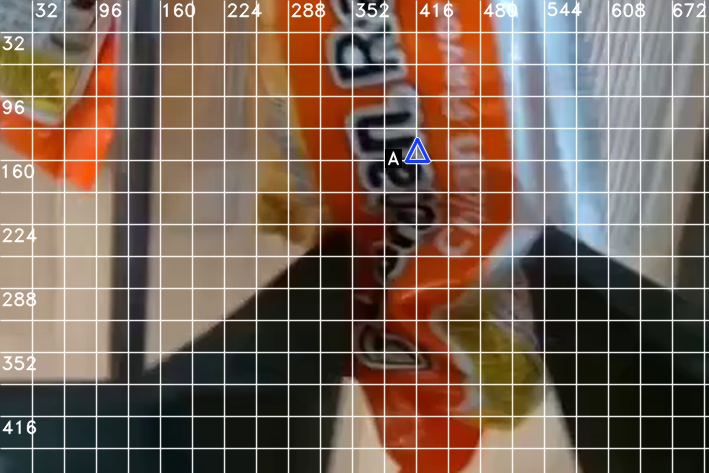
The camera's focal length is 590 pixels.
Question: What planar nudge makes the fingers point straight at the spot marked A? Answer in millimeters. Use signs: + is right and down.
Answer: (-3, -27)

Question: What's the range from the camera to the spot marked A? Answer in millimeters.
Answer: 89

